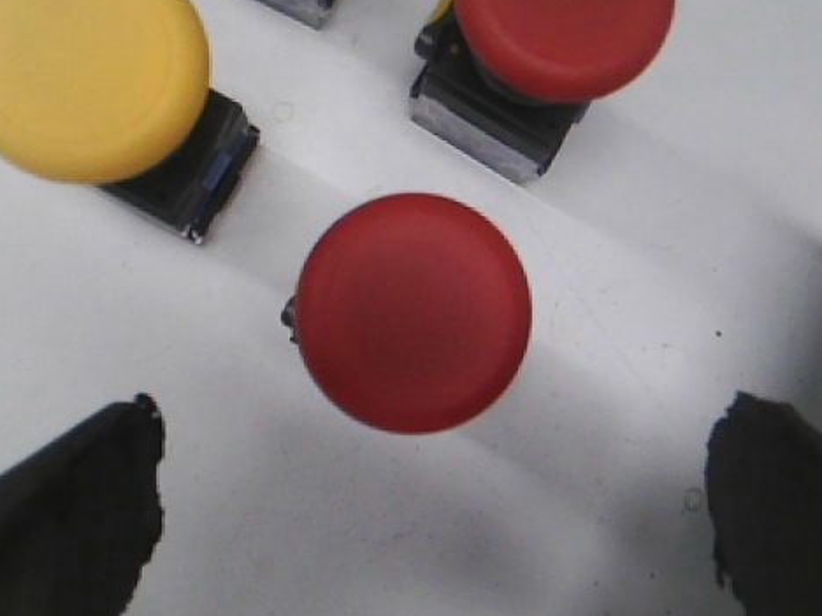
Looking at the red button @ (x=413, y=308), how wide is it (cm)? 3.7
